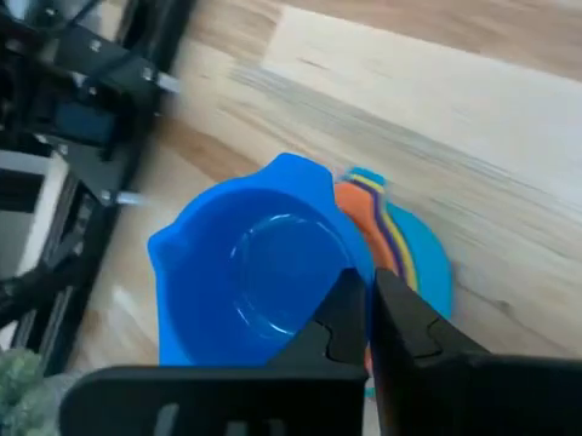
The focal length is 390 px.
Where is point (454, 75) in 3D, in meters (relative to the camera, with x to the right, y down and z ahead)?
(0.079, -0.069, 0.185)

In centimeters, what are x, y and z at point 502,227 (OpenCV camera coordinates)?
(9.3, 0.4, 16.6)

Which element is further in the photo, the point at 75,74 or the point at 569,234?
the point at 75,74

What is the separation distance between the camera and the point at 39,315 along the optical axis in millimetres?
407

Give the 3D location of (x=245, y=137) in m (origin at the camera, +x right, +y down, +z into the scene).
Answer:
(-0.031, -0.056, 0.276)

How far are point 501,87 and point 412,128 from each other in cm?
4.4

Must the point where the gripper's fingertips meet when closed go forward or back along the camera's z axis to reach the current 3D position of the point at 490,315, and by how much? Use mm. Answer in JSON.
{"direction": "forward", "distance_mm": 59}

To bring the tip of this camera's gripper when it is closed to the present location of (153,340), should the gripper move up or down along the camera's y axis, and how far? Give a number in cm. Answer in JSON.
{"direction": "down", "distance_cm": 8.1}

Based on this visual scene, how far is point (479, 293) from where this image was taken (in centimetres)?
17.0

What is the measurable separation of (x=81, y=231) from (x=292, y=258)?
12.15 inches

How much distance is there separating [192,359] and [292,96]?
183 millimetres

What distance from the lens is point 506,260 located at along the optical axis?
16.4 cm

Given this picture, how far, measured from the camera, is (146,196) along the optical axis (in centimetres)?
35.1

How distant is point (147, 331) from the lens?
334 mm

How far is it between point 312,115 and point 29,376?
271 millimetres

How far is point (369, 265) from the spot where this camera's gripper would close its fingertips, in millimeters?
11

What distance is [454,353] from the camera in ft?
0.198

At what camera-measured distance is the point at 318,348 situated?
6.3 centimetres

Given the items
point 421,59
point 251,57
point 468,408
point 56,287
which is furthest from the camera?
point 56,287

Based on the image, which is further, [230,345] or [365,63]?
[365,63]

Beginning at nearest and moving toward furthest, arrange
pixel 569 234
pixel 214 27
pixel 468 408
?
pixel 468 408, pixel 569 234, pixel 214 27

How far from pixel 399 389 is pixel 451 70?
0.550 ft

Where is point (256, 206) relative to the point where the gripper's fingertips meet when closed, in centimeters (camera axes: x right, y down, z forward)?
(-2.9, -2.3, 1.4)

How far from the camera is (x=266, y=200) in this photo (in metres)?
0.118

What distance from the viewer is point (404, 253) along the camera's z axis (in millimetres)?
146

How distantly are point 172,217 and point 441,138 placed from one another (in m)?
0.219

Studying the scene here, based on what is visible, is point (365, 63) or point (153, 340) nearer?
point (365, 63)
